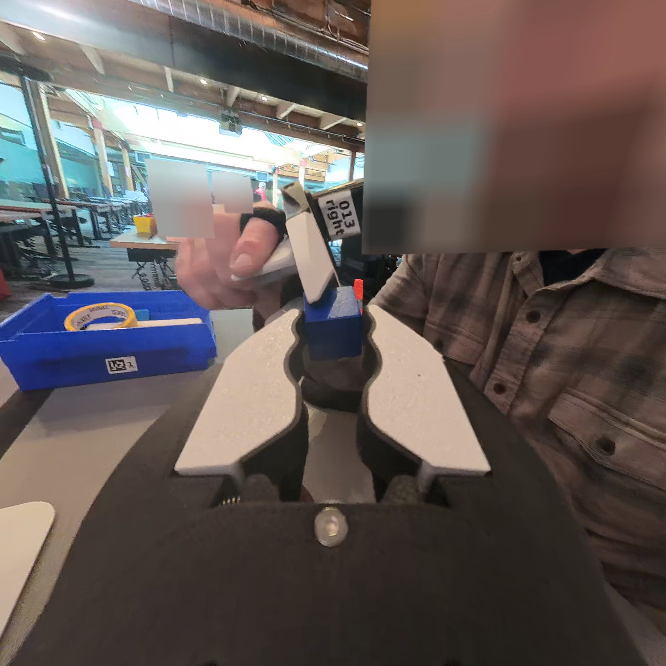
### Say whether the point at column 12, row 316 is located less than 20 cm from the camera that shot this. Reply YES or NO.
NO

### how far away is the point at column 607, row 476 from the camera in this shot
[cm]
24.2 cm

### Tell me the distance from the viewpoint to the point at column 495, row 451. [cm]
6.5 cm

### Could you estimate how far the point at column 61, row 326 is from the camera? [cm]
57.4 cm

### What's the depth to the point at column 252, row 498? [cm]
5.6 cm

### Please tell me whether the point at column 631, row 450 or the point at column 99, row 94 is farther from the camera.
the point at column 99, row 94

